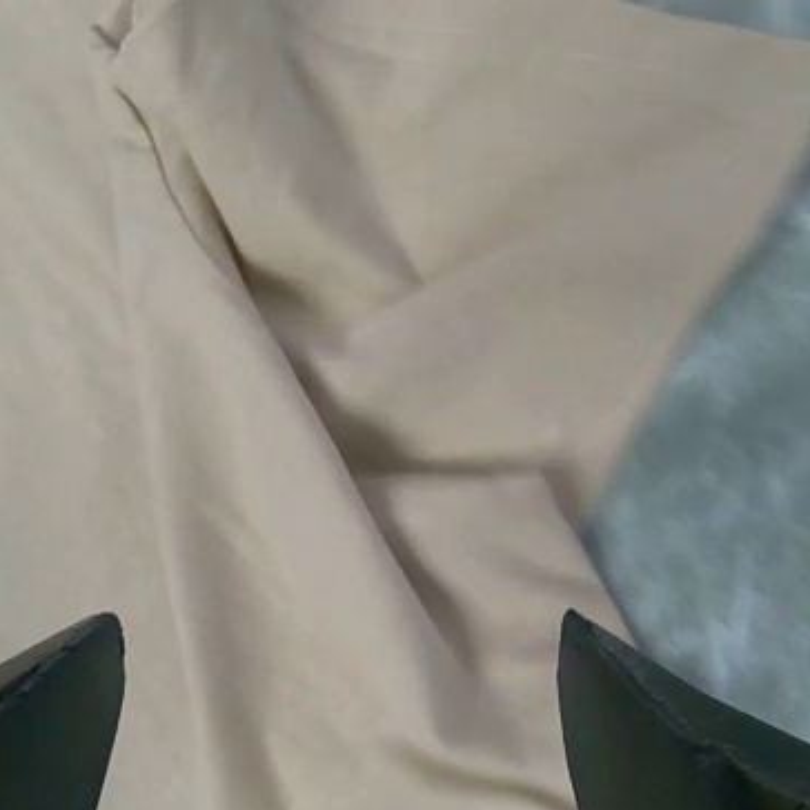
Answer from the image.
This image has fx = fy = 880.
lateral gap from the fingertips to the tan cloth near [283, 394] (m; use signs: + is right) ... -0.021
the tan cloth camera distance (m) ... 0.265
